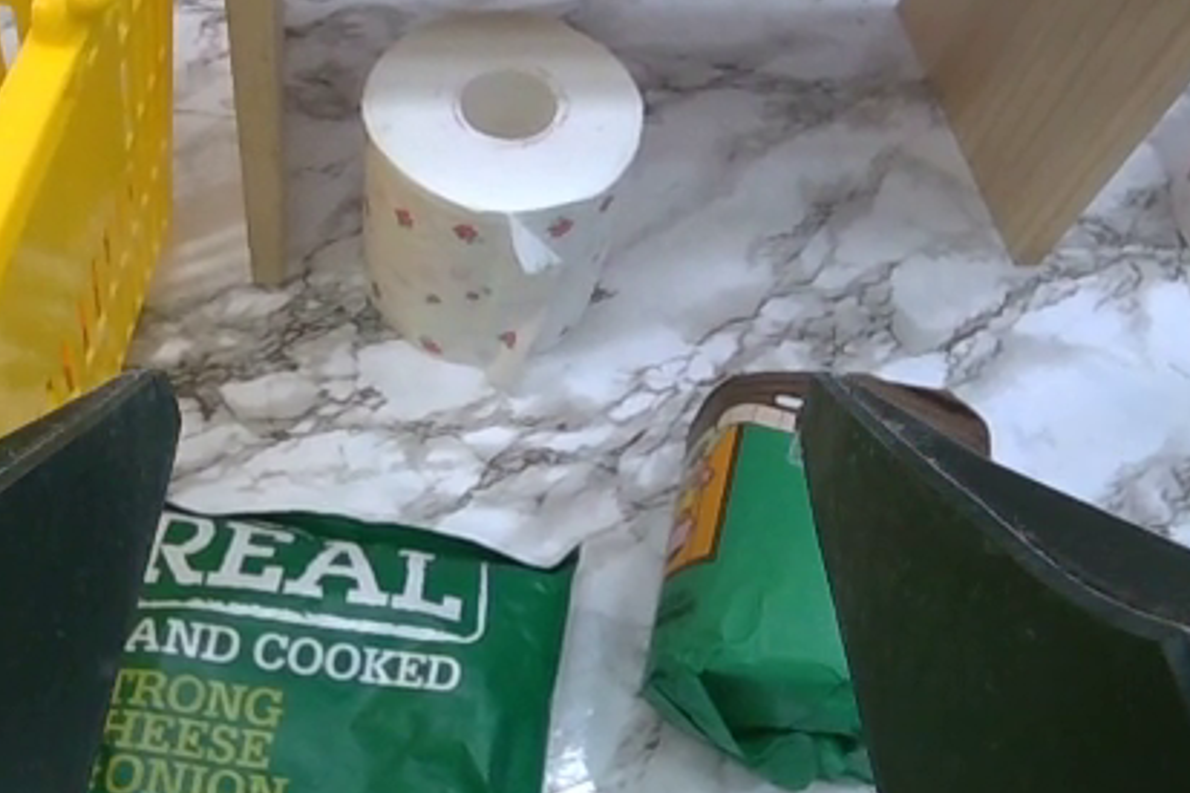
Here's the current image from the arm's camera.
If this picture were rotated 90 degrees clockwise, which of the roll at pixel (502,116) or the dark green package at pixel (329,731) would be further left?
the dark green package
Rotate this image 180 degrees: would the dark green package then appear higher than the roll?
yes
If the robot turns its camera a little to the left, does the dark green package move toward the middle of the view?
yes
Would the dark green package mostly fit inside a crop of the image's left half?
yes
